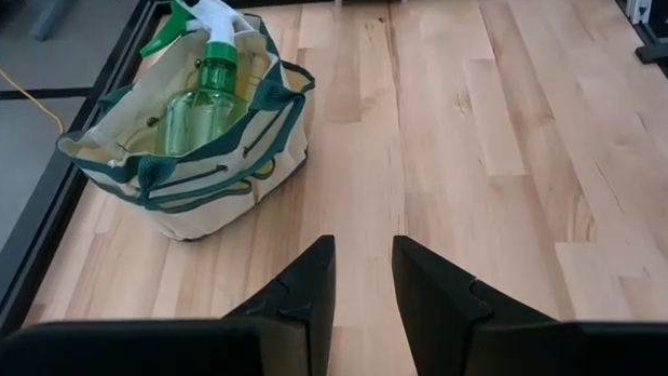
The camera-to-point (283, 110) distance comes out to 0.278 m.
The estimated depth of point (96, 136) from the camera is 0.278 m.
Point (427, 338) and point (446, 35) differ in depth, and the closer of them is point (427, 338).
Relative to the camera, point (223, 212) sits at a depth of 0.329 m.
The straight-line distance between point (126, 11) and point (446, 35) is 2.389 m.
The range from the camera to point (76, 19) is 2.179 m.
